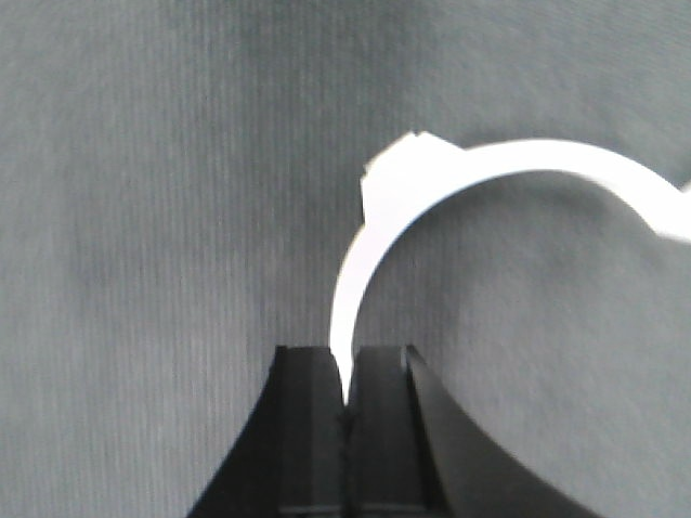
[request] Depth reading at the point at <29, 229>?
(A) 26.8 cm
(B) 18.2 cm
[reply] B
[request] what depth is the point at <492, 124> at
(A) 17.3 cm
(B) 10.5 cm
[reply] A
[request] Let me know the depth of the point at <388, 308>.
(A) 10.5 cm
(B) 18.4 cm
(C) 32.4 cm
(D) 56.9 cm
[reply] B
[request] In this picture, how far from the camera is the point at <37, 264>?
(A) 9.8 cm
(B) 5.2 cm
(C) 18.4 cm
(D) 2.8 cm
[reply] C
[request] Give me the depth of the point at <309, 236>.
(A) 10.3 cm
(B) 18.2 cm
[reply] B
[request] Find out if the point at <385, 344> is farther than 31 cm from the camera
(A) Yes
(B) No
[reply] B
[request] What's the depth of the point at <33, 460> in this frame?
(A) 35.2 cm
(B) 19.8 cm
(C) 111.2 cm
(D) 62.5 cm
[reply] B
